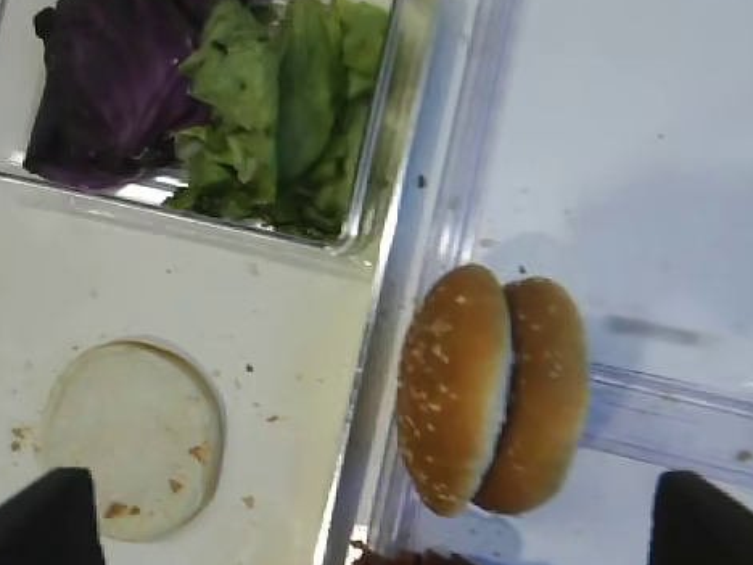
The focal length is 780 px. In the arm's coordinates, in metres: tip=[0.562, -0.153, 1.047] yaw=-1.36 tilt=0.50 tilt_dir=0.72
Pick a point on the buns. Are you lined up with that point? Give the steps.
Buns: pixel (488, 390)
Where the gripper would land: (484, 438)
Offset right in the image: about 0.001 m
Offset up in the image: about 0.015 m
Image right, in the arm's axes = (cos(yaw), sin(yaw)) = (cos(-1.36), sin(-1.36)) = (0.209, -0.978)
Image up, in the arm's axes = (-sin(yaw), cos(yaw)) = (0.978, 0.209)
Move = offset right * image right + offset up * image up = 0.001 * (0.209, -0.978) + 0.015 * (0.978, 0.209) = (0.015, 0.002) m
Goal = tip + move = (0.562, -0.153) + (0.015, 0.002) = (0.577, -0.151) m
Distance to move = sqrt(0.015^2 + 0.002^2) = 0.015 m
Lined up (within 0.02 m)? 0.015 < 0.02, so yes
